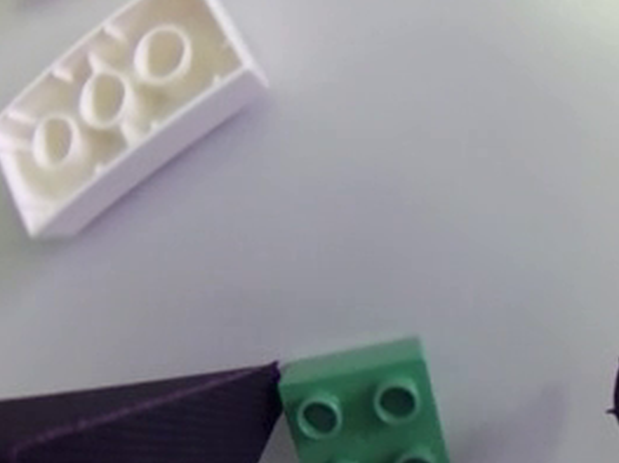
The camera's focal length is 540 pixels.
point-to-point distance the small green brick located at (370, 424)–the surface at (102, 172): 7.6 cm
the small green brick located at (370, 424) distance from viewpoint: 10.3 cm
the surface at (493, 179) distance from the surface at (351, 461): 7.1 cm
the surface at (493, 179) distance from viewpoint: 11.8 cm
